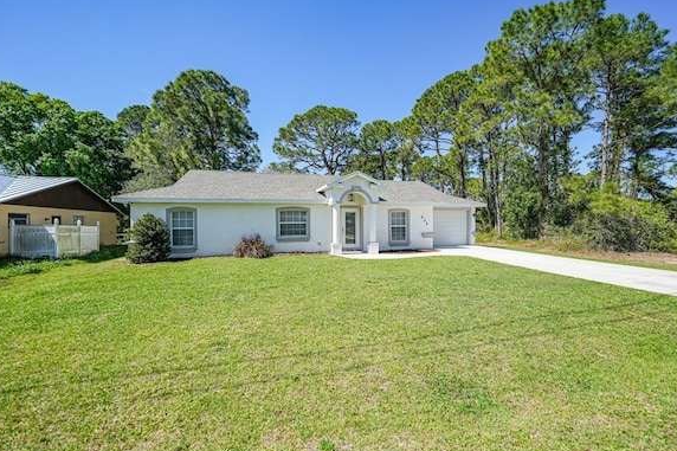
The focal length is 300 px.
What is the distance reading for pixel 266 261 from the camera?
11796mm

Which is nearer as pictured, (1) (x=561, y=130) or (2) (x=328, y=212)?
(2) (x=328, y=212)

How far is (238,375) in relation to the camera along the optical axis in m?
3.59

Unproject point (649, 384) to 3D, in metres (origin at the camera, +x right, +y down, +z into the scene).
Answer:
(3.62, 1.85, 3.38)

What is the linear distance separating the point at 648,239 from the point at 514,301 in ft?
44.0

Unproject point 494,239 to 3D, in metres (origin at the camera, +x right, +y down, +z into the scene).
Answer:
(11.73, 1.08, 22.23)

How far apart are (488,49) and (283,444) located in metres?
25.4

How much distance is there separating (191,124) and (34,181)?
41.1ft

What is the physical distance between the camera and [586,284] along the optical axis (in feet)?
25.3

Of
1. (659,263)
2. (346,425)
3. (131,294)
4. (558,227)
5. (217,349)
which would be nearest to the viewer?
(346,425)

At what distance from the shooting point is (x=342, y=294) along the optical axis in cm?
706

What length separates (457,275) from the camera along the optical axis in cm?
899

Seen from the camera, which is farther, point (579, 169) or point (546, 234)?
point (579, 169)

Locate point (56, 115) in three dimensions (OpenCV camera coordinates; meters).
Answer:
(-20.25, -7.89, 22.12)

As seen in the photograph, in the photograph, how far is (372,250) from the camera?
14367 millimetres

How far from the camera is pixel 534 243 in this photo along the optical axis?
18.2m

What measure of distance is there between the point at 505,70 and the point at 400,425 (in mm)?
23297

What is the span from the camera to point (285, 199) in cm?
1416

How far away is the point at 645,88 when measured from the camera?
16.9 metres

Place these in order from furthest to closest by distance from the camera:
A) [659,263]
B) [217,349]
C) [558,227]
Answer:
[558,227] > [659,263] > [217,349]

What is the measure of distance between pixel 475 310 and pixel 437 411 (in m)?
3.34

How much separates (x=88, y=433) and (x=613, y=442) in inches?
182
